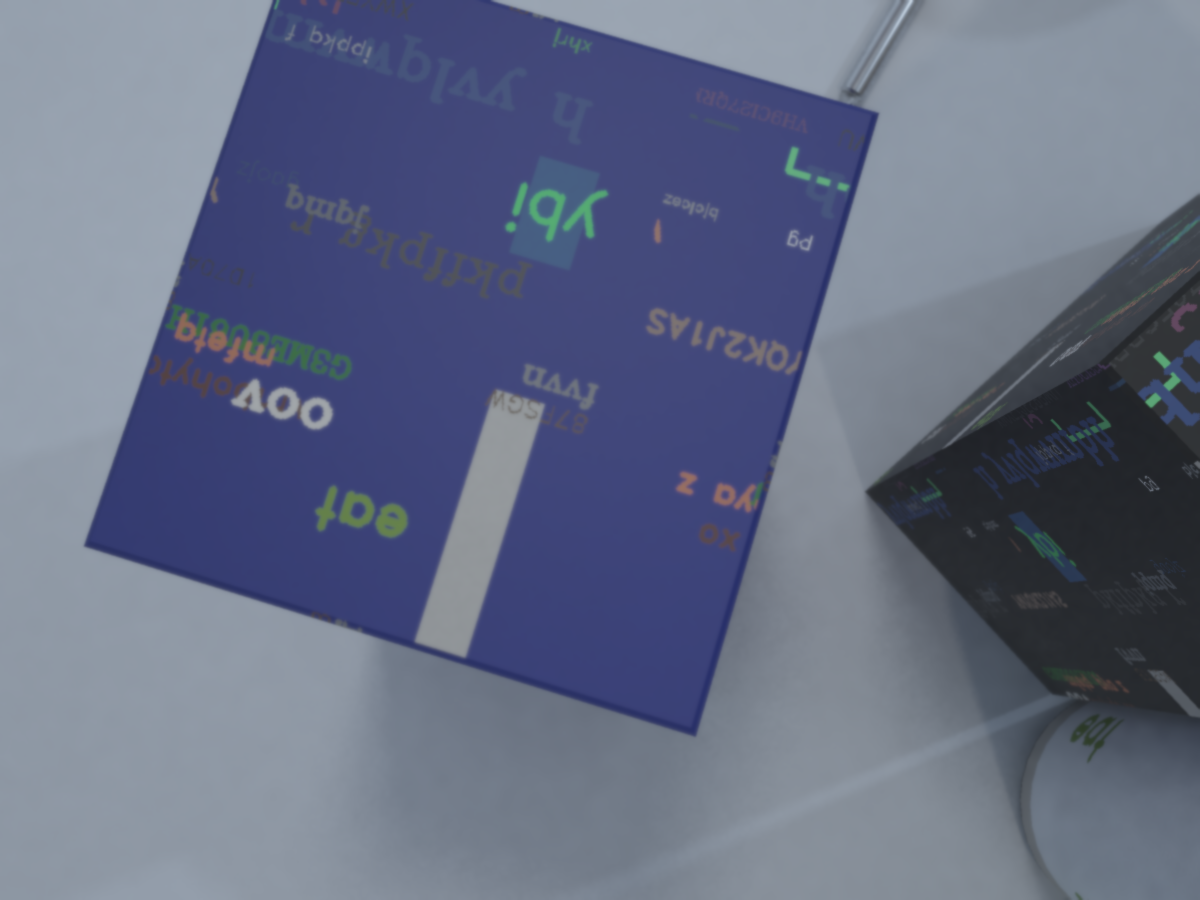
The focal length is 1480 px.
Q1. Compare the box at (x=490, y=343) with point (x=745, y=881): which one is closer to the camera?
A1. the box at (x=490, y=343)

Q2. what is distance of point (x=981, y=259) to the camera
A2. approx. 14.0 inches

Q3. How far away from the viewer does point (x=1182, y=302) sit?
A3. approx. 7.1 inches

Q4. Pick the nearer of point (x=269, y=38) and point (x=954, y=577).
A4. point (x=269, y=38)

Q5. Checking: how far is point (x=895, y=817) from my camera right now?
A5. approx. 13.4 inches

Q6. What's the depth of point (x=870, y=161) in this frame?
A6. approx. 14.2 inches

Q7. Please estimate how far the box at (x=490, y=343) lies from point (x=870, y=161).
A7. approx. 8.9 inches

